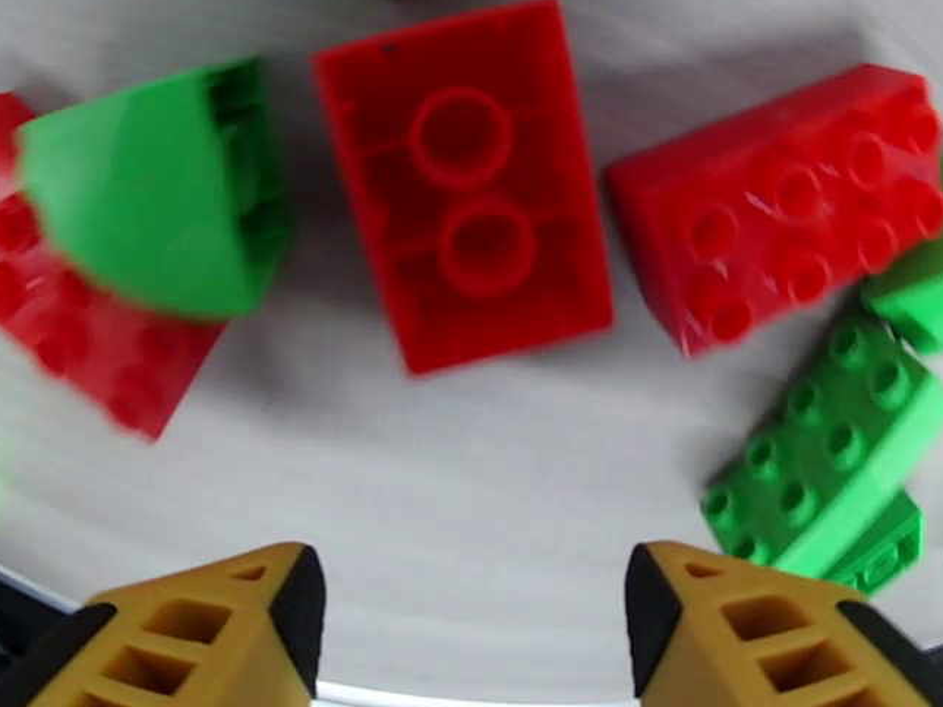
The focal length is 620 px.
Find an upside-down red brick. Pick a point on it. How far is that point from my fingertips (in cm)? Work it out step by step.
Where the fingertips would meet: at (467, 589), depth ~ 9.0 cm
Upside-down red brick: at (467, 183), depth ~ 7.9 cm
Forward = object depth - fingertip depth = 7.9 - 9.0 = -1.1 cm
Right of the fingertips ~ 0.0 cm
Down from the fingertips ~ -6.2 cm
Distance = sqrt(forward**2 + right**2 + down**2) = sqrt((-1.1)**2 + 0.0**2 + (-6.2)**2) = 6.3 cm
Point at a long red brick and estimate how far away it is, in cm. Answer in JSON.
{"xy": [782, 217], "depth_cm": 8.6}
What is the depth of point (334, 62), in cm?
7.1
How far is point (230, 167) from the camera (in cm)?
7.2
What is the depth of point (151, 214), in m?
0.07
